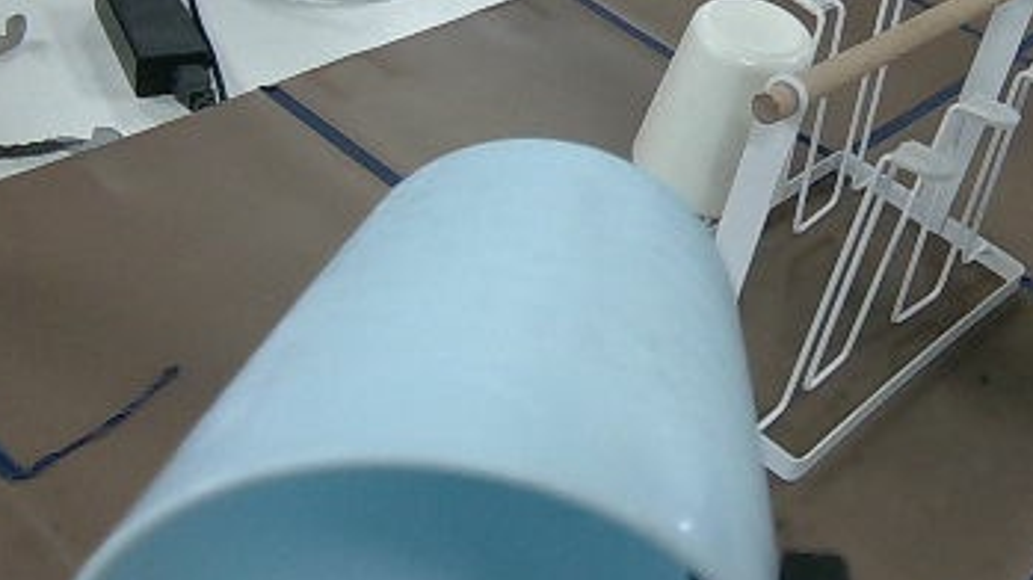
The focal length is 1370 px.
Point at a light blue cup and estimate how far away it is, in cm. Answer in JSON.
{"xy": [427, 537], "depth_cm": 17.5}
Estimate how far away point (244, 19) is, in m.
0.95
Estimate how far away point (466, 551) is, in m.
0.18
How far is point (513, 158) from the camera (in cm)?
18.4
